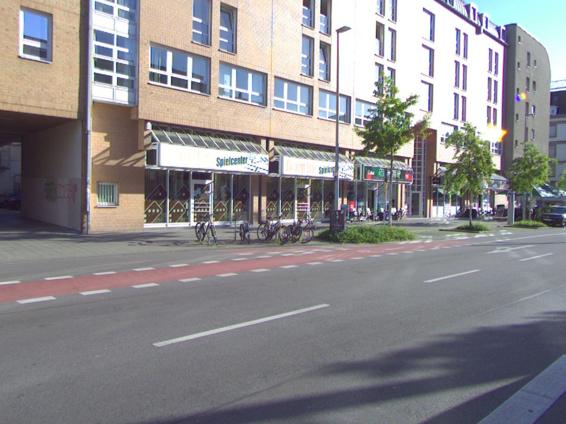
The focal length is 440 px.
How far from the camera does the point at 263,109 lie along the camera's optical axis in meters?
23.5

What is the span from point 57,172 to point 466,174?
917 inches

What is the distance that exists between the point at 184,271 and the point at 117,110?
1119 cm

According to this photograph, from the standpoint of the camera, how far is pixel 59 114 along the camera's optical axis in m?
15.7

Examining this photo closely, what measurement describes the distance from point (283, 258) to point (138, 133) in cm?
1021

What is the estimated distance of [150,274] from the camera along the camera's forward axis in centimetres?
904

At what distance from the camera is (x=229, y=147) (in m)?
21.3

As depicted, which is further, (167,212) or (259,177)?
(259,177)

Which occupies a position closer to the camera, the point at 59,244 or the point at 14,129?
the point at 59,244

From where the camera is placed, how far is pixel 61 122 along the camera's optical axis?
17.9 m

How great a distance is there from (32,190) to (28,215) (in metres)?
1.36

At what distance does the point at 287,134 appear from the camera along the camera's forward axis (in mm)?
24938

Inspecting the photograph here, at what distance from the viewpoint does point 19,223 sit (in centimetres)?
1794

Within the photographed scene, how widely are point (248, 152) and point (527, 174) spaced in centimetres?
2341

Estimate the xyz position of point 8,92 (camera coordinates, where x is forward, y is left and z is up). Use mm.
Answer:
(14331, 9557, 4020)

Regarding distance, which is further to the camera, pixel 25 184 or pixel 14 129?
pixel 25 184

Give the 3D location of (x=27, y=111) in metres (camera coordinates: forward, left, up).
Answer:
(14.81, 9.10, 3.46)

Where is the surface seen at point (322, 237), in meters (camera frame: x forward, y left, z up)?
(19.15, -1.61, -1.01)

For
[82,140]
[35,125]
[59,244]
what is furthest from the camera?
[35,125]

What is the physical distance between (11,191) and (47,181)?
18929mm

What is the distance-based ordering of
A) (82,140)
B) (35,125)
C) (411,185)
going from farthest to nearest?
(411,185) > (35,125) > (82,140)

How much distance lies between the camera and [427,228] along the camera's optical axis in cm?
2663

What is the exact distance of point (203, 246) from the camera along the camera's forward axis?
14772 millimetres
